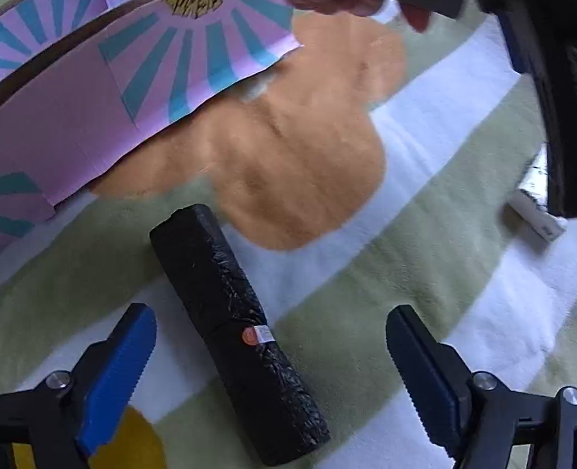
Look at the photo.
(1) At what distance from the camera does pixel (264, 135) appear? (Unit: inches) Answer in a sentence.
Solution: The z-distance from the camera to pixel (264, 135) is 8.9 in.
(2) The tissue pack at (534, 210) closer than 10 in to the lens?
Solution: Yes.
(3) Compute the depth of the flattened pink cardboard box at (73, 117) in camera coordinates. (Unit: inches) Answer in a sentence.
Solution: Relative to the camera, the flattened pink cardboard box at (73, 117) sits at a depth of 6.4 in.
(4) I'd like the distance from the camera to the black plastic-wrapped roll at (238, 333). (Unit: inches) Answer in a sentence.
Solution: The photo places the black plastic-wrapped roll at (238, 333) at a depth of 6.2 in.
